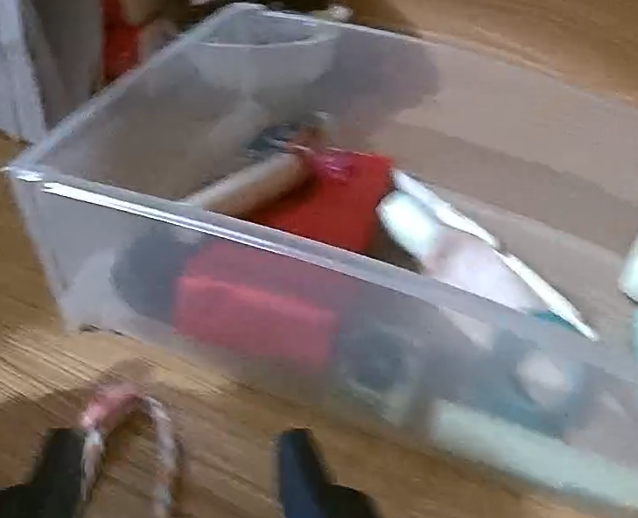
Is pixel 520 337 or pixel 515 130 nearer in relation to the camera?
pixel 520 337

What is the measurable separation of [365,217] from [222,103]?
93 mm

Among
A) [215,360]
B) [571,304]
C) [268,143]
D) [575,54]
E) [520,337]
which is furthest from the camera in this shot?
[575,54]

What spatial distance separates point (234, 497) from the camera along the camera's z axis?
154 mm

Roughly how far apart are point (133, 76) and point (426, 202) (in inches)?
5.46

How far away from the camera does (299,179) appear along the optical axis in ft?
0.765

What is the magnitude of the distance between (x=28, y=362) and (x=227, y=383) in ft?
0.254

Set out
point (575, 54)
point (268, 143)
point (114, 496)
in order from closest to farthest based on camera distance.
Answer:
point (114, 496) < point (268, 143) < point (575, 54)

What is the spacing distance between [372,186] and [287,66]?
0.259 feet

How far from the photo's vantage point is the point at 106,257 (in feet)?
0.514

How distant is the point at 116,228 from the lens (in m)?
0.144

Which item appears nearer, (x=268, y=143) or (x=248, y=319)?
(x=248, y=319)

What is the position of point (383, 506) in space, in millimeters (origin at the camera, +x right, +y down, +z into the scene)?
(24, 76, 157)

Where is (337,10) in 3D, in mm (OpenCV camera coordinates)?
(18, -146, 298)

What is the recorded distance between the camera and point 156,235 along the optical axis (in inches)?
5.56

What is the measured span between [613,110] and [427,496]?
0.185m

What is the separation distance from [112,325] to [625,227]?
0.251 metres

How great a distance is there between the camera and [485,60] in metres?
0.228

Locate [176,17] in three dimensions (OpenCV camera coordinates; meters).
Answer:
(-0.079, -0.150, 0.301)

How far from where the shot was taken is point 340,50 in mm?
249

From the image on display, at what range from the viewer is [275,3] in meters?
0.300

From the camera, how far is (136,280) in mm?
161
